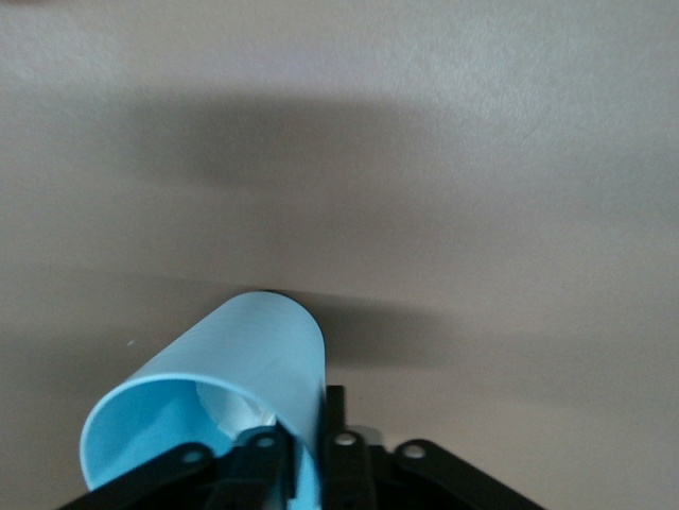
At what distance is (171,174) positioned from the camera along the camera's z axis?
182mm

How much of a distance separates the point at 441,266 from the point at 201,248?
0.112m

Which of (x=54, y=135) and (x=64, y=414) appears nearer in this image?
(x=54, y=135)

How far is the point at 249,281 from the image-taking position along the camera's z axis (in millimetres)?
196

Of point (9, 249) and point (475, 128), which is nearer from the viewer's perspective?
point (475, 128)

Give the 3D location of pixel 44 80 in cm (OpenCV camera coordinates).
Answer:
(-12.6, -7.5, 17.2)

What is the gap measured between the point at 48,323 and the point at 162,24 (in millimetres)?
161

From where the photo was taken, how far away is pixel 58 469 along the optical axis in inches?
9.81

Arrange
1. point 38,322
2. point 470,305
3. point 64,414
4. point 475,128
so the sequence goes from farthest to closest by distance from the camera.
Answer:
point 64,414, point 38,322, point 470,305, point 475,128

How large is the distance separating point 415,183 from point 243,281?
0.301 feet

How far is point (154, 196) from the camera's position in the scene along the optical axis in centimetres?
18.6

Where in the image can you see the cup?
(228,394)

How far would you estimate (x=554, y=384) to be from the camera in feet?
0.661

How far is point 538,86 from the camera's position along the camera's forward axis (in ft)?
0.518

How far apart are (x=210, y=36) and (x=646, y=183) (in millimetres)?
186

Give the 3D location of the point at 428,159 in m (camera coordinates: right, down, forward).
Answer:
(0.036, -0.040, 0.171)

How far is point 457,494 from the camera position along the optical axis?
93 mm

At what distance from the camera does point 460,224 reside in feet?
0.586
